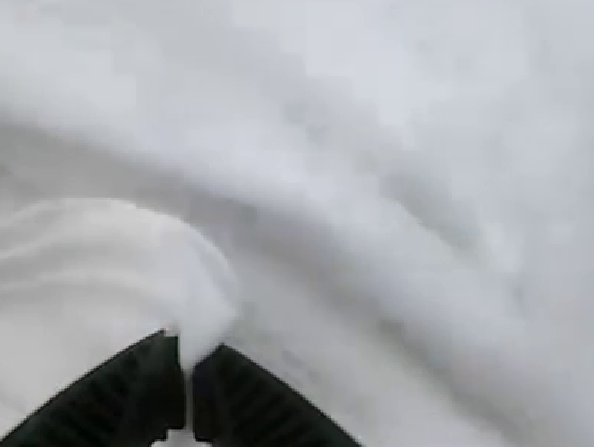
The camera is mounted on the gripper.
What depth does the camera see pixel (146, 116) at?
132 millimetres
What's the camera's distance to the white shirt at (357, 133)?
139 millimetres
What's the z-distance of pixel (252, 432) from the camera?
105 millimetres
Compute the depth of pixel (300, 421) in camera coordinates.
107 millimetres
